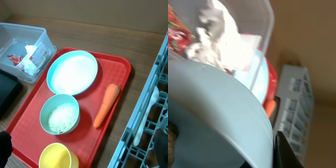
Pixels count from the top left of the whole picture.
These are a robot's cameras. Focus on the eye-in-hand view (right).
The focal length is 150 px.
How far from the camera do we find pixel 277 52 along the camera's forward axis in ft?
1.975

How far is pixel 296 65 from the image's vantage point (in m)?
0.746

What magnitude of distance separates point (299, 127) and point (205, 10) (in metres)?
0.685

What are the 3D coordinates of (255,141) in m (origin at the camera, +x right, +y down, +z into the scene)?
(0.002, 0.026, 0.069)

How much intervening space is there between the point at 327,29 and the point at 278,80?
0.921 ft

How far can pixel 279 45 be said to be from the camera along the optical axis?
62.5 centimetres

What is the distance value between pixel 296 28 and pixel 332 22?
0.123 m

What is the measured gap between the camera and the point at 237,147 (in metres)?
0.060

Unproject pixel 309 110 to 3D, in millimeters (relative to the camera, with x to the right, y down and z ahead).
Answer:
(369, 170, 934)

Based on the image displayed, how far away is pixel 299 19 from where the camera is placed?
1.600ft

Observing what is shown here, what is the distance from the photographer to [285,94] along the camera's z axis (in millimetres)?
628

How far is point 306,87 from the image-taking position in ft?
2.590

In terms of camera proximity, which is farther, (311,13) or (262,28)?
(311,13)

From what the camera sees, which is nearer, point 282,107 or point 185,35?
point 185,35

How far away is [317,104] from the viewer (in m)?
1.073

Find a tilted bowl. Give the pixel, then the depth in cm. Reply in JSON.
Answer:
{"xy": [218, 107], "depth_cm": 6.8}
